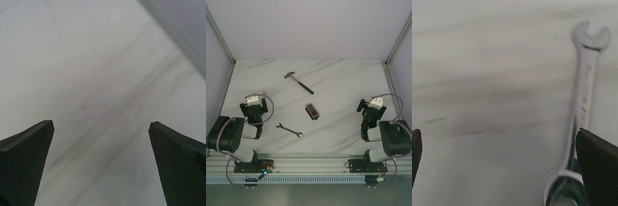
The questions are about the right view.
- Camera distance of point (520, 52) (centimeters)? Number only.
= 23.4
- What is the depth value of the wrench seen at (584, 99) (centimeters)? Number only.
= 20.7
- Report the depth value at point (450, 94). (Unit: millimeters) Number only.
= 220
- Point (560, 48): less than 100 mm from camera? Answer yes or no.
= no
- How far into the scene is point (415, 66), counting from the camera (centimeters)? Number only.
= 23.4
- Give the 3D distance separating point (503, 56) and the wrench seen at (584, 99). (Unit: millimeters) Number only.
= 77
